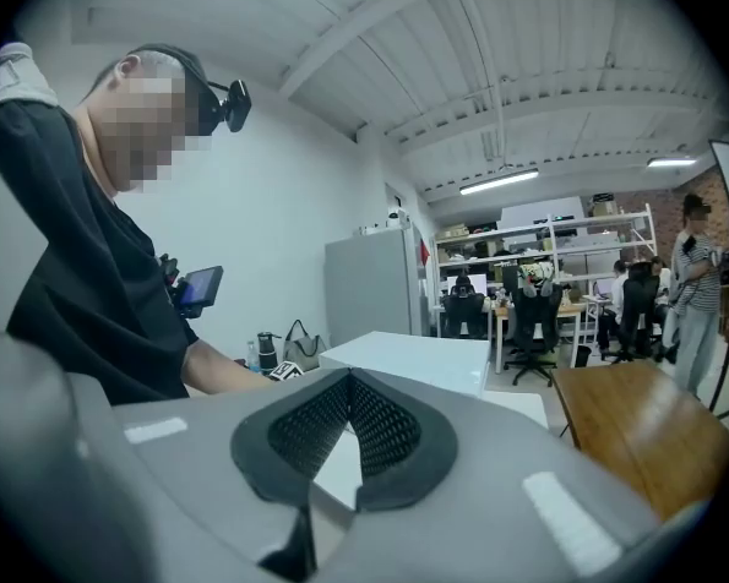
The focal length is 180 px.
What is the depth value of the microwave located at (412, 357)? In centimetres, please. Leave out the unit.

48.7

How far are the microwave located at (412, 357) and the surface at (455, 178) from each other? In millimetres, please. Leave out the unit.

3368

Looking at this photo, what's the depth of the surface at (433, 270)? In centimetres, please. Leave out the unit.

312.1

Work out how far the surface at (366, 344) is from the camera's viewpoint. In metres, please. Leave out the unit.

0.622

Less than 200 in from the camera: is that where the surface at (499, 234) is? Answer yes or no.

Yes

